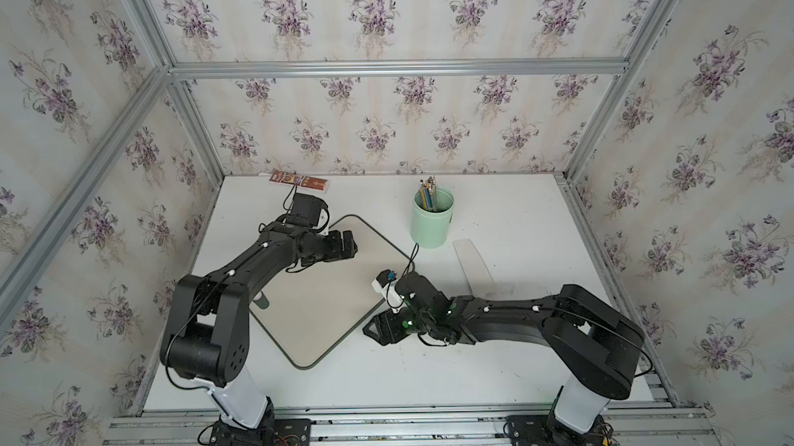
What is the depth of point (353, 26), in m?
0.918
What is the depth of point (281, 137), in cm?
116.7
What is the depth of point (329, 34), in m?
0.933
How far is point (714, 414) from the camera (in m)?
0.760
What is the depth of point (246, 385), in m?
0.580
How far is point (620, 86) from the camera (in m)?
1.003
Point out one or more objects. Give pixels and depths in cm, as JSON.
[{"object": "green pencil cup", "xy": [429, 229], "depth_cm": 101.6}, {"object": "red snack packet", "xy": [278, 177], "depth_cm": 120.5}, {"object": "coloured pencils bundle", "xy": [427, 189], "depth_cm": 95.4}]
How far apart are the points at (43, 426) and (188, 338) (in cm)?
41.0
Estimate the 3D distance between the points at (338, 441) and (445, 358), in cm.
28.5
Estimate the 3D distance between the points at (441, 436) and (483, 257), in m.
0.461
